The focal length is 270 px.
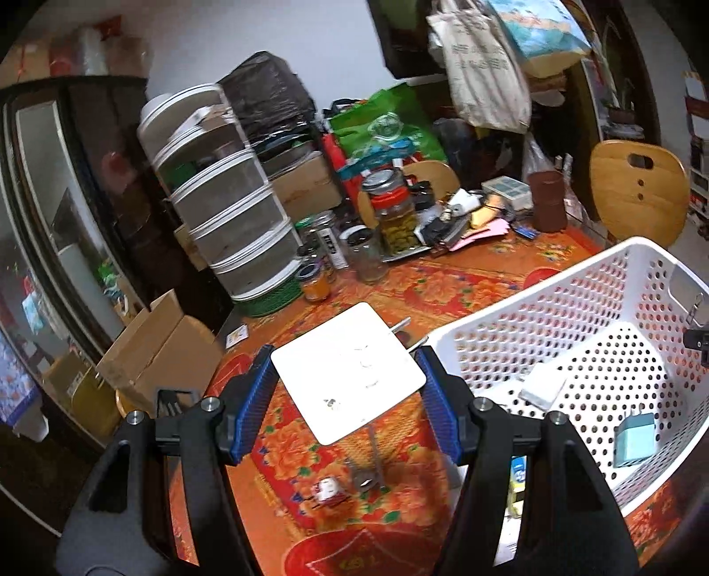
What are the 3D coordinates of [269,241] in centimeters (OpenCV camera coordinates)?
(-18.4, -8.9, 62.2)

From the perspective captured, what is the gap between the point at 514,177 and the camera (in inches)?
30.11

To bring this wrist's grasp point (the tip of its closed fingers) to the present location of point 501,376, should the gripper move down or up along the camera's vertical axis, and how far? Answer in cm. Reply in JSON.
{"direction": "down", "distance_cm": 7.4}

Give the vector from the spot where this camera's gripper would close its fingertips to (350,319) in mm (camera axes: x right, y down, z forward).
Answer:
(2, -18, -15)

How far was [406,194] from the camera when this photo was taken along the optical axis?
1.869 feet

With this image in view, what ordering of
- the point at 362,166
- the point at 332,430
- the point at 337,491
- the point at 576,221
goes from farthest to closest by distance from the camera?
the point at 362,166 > the point at 576,221 > the point at 337,491 > the point at 332,430

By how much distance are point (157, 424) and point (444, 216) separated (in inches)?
24.00

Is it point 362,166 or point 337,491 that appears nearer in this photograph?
point 337,491

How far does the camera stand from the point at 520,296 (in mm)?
217

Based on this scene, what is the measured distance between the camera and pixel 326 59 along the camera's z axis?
1031 millimetres

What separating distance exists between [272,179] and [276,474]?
0.953 metres

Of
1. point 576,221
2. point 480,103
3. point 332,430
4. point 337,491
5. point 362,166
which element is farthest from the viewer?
point 362,166

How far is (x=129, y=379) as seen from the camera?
334mm

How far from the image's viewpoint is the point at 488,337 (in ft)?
0.763

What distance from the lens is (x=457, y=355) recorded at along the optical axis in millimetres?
240

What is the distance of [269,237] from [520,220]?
59.4 cm

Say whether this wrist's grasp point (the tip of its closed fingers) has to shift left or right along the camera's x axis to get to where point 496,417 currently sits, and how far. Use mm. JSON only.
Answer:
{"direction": "right", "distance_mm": 44}

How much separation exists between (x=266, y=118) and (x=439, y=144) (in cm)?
70.1

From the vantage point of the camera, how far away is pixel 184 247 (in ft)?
3.570

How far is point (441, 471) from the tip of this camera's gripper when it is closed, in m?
0.218

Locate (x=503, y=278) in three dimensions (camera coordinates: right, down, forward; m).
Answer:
(0.275, 0.000, 0.424)

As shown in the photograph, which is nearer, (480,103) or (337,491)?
(337,491)

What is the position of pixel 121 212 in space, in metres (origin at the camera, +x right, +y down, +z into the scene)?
(-0.921, -0.272, 0.804)

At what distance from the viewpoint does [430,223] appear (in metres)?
0.579

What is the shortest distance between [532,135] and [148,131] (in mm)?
1073

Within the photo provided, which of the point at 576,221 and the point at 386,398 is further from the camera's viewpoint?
the point at 576,221

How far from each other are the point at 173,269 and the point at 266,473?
1067 mm
